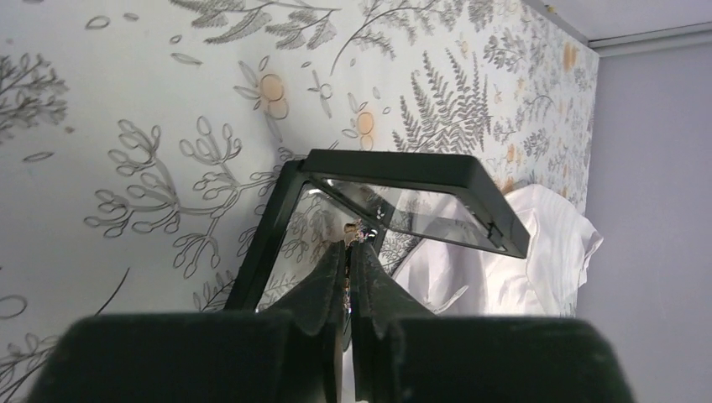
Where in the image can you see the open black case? x=403, y=170
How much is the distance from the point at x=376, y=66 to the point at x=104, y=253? Approximately 0.144 m
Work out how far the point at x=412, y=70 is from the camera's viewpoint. Approximately 0.210 m
